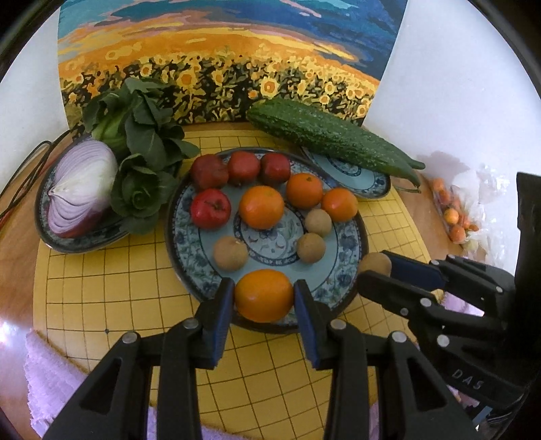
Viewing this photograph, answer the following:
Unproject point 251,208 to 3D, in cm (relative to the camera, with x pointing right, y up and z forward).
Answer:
(-0.8, 1.7, 15.2)

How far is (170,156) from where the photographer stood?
16.6 centimetres

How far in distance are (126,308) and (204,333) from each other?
9.1 cm

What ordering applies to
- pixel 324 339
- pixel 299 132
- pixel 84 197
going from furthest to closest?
pixel 299 132 > pixel 84 197 > pixel 324 339

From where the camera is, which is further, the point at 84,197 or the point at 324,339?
the point at 84,197

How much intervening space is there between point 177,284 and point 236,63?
0.251m

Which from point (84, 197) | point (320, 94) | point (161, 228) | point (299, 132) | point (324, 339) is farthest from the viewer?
point (320, 94)

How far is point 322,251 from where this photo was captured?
0.518 feet

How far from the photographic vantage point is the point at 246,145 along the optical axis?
0.765 ft

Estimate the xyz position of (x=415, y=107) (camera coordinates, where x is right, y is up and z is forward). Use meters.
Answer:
(0.308, 0.247, 0.272)

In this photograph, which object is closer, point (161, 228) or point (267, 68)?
point (161, 228)

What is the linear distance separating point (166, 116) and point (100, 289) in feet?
0.553

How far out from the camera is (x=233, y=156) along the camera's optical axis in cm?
17.2

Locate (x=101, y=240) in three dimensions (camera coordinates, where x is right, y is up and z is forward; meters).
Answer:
(-0.119, -0.007, 0.121)

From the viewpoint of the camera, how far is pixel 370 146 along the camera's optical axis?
8.53 inches

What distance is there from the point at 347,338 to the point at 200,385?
0.349 ft

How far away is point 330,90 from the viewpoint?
260 mm

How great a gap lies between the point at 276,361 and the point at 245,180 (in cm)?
14.7

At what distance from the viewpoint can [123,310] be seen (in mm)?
119

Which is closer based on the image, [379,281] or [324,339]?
[324,339]

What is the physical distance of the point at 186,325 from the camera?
0.075 metres

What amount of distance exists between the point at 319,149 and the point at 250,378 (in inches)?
9.21

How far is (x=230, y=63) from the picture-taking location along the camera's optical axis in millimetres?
188
